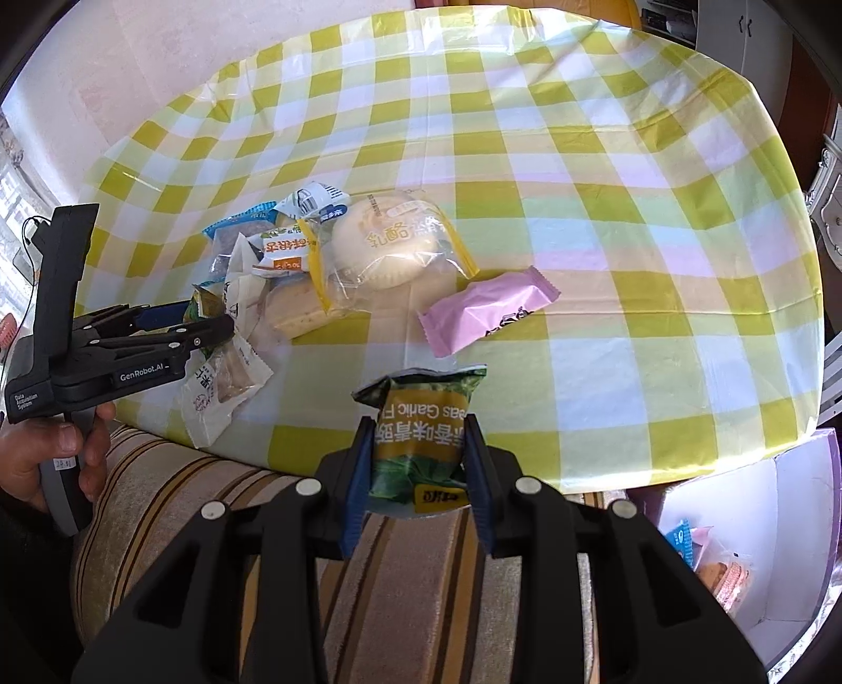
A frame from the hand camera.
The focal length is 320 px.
I need the width of the pink packet at (x=478, y=312). Reply in plain English.
Looks like 0.031 m.

What depth does the camera see the white packet at (x=235, y=373) at? Reply in plain English.
Close to 0.189 m.

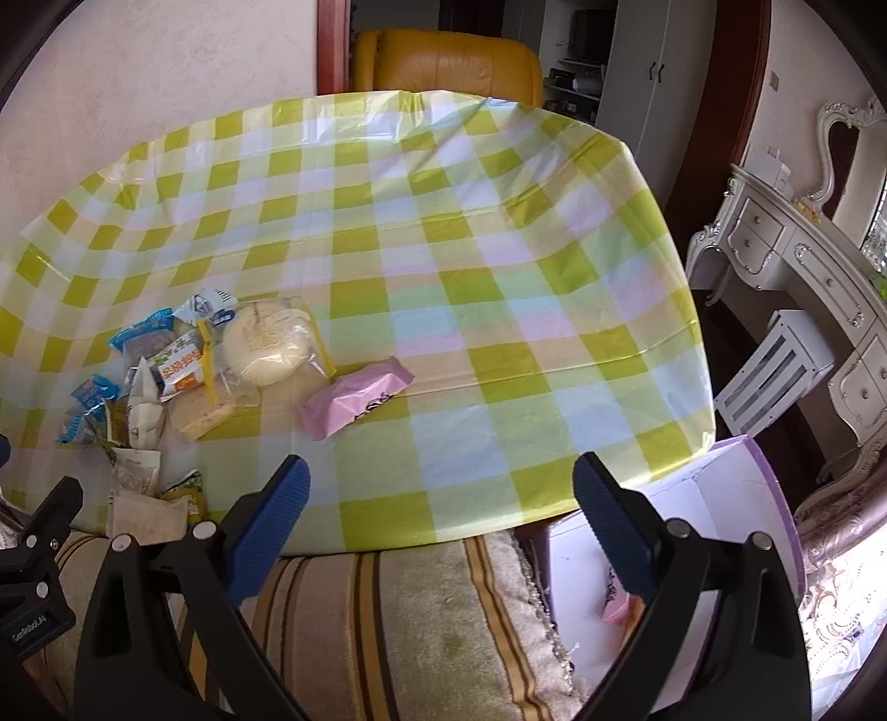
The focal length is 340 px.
What depth does the camera see the yellow armchair at (x=497, y=79) at? Reply in plain English.
Close to 1.022 m.

